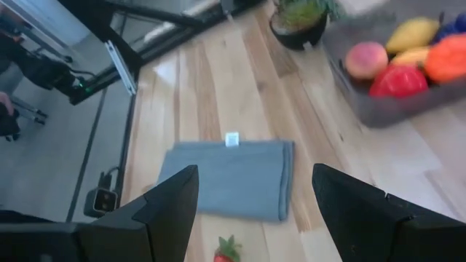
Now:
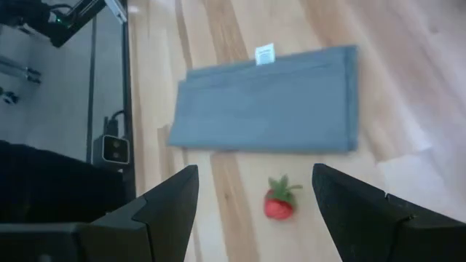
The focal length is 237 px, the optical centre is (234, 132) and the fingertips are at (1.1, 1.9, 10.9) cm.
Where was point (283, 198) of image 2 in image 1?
[228, 254]
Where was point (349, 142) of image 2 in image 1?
[280, 213]
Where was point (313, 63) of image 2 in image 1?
[263, 150]
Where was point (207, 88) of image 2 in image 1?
[187, 158]
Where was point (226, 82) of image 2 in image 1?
[202, 156]
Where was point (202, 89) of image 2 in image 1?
[183, 158]
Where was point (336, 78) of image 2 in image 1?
[276, 165]
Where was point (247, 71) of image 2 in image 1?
[218, 149]
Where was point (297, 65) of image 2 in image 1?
[252, 150]
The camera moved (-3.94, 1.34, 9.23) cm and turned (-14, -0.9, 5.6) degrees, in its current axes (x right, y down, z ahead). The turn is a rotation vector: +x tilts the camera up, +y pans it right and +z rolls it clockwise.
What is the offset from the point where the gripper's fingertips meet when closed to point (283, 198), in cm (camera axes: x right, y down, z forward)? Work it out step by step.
Match in image 1: (228, 254)
Lens distortion: small
Without the rotation = (228, 254) rotated by (14, 0.9, -5.6) degrees = (240, 188)
Parallax in x = 240 - 283 = -43 px
Pixels from centre = 240 - 234 = 6 px
Depth = (focal length * move right - pixels from centre * move ahead) / parallax = (237 * (-3.94) - 6 * 9.23) / (-43) = (-933.78 - 55.38) / (-43) = -989.16 / (-43) = 23.0 cm
Right of the camera = (x - centre x) * depth / focal length = (283 - 234) * 23.0 / 237 = 4.8 cm
Down from the camera = (y - centre y) * depth / focal length = (198 - 132) * 23.0 / 237 = 6.4 cm
From the fingertips = (right, down, depth) - fingertips = (4.8, 6.4, 23.0) - (1.1, 1.9, 10.9) = (3.7, 4.5, 12.1) cm
Between the fingers? no
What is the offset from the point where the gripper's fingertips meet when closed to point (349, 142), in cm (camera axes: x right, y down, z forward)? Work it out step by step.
Match in image 1: (280, 213)
Lens distortion: small
Without the rotation = (280, 213) rotated by (14, 0.9, -5.6) degrees = (286, 148)
Parallax in x = 286 - 349 = -63 px
Pixels from centre = 286 - 234 = 52 px
Depth = (focal length * move right - pixels from centre * move ahead) / parallax = (237 * (-3.94) - 52 * 9.23) / (-63) = (-933.78 - 479.96) / (-63) = -1413.74 / (-63) = 22.4 cm
Right of the camera = (x - centre x) * depth / focal length = (349 - 234) * 22.4 / 237 = 10.9 cm
Down from the camera = (y - centre y) * depth / focal length = (142 - 132) * 22.4 / 237 = 0.9 cm
From the fingertips = (right, down, depth) - fingertips = (10.9, 0.9, 22.4) - (1.1, 1.9, 10.9) = (9.8, -1.0, 11.5) cm
Between the fingers? no
